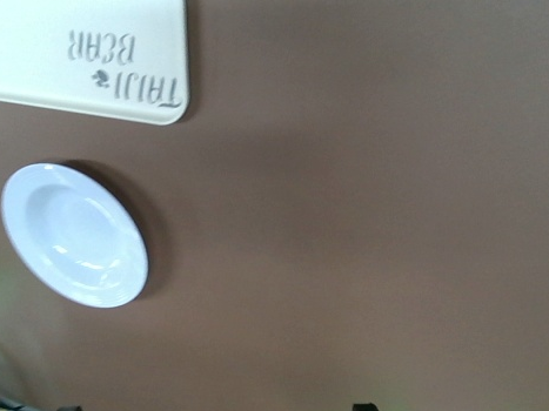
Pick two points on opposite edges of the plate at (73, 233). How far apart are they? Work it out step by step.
Actual span ≈ 22.0 cm
Edge pixels: (13, 174), (135, 296)
Span in pixels = √((135 - 13)² + (296 - 174)²) = 173 px
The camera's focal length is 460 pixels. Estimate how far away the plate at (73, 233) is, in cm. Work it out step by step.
Depth = focal length × actual span / span in pixels = 460 × 22.0 / 173 = 58.5 cm
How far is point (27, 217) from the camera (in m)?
0.62
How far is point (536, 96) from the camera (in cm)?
36.5
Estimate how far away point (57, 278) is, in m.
0.66
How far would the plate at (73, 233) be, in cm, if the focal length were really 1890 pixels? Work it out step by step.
Depth = focal length × actual span / span in pixels = 1890 × 22.0 / 173 = 240.3 cm
